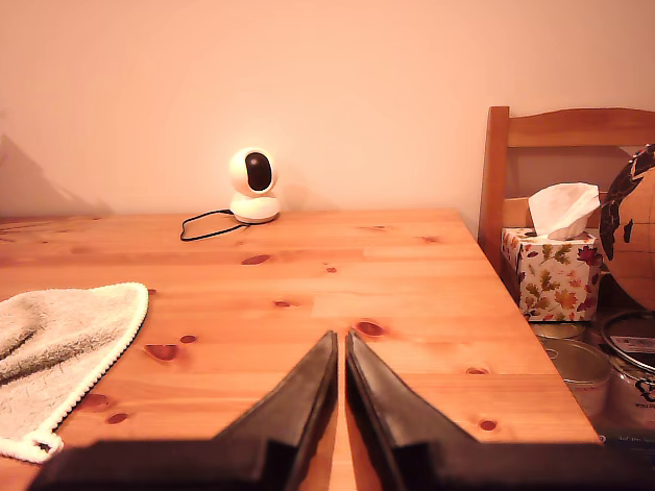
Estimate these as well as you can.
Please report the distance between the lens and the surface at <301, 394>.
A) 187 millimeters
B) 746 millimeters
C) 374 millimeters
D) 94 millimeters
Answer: D
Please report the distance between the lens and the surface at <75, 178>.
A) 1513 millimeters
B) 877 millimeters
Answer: B
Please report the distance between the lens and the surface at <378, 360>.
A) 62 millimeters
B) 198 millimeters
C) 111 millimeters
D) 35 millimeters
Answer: C
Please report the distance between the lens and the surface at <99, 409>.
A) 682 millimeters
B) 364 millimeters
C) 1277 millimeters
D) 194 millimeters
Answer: B
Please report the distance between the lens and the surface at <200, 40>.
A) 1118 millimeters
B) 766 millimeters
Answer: B
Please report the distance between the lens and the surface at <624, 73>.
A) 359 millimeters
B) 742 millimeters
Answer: B
